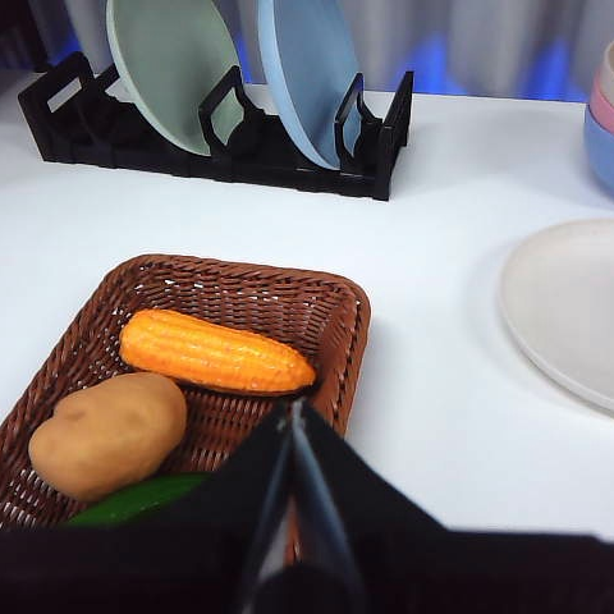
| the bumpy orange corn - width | 42 mm |
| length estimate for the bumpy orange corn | 133 mm |
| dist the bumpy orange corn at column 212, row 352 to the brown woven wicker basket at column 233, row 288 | 65 mm |
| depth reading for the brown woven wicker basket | 422 mm |
